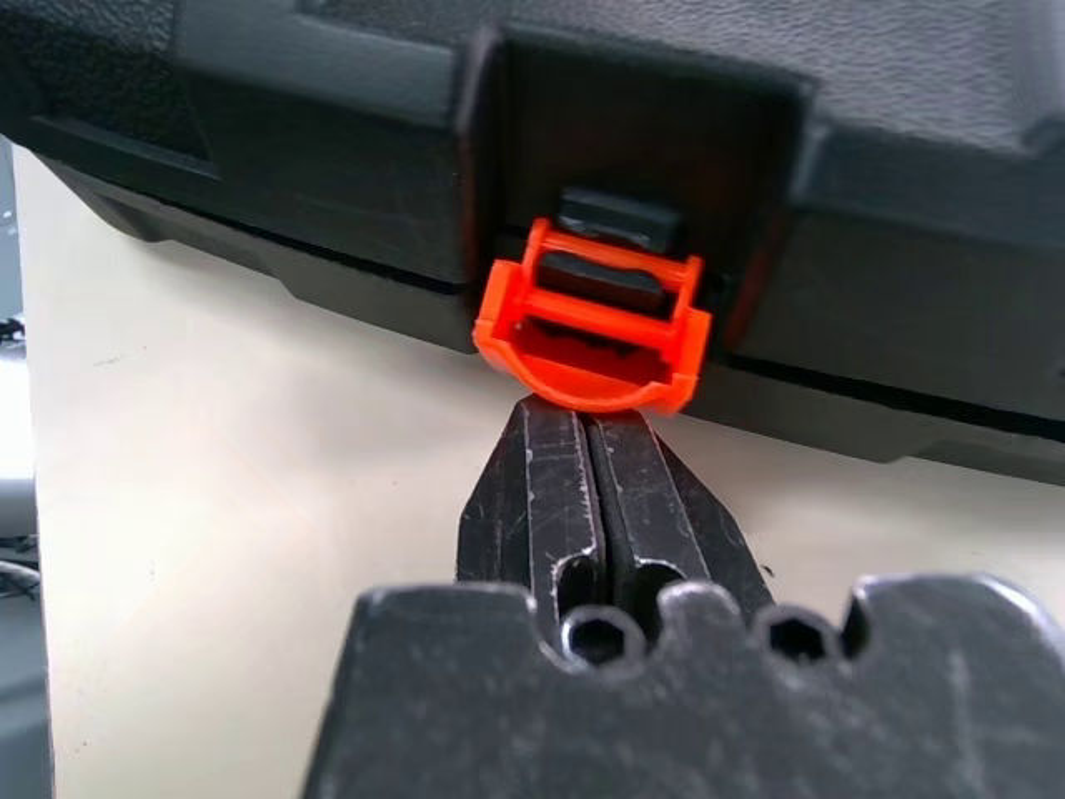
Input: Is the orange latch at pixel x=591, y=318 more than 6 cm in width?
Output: no
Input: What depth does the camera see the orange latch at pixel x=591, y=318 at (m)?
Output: 0.081 m
